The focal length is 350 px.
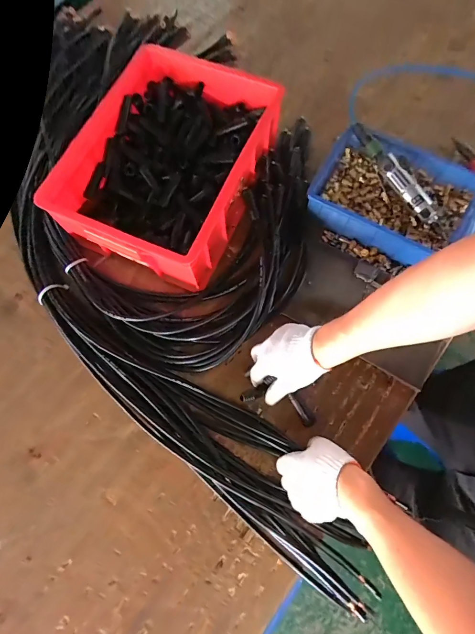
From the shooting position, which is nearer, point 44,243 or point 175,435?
point 175,435

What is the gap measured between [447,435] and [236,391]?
14.75 inches

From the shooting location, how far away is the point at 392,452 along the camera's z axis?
1114mm

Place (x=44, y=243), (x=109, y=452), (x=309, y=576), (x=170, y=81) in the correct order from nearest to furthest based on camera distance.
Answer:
1. (x=309, y=576)
2. (x=109, y=452)
3. (x=44, y=243)
4. (x=170, y=81)

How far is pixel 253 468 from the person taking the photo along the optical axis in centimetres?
58.0

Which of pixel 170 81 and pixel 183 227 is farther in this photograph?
pixel 170 81

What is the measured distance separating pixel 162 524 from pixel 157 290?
1.342 feet

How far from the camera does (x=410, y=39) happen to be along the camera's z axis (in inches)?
37.16

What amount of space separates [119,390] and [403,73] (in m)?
0.893

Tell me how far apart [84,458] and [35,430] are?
108 mm

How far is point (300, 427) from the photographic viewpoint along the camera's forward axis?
59.6 cm

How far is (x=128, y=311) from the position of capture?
645mm

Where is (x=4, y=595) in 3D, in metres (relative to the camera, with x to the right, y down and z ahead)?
(-0.353, 0.423, 0.526)

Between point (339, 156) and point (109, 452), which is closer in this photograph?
point (109, 452)

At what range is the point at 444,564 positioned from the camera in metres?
0.338

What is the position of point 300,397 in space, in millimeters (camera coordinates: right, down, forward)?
(110, 140, 605)

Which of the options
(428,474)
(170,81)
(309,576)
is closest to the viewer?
(309,576)

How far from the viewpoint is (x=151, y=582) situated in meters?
0.534

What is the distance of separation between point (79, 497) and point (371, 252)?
67.9 cm

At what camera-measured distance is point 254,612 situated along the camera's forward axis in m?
0.518

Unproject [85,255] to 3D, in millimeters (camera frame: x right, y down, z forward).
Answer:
(-297, -120, 678)

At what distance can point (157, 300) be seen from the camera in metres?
0.664
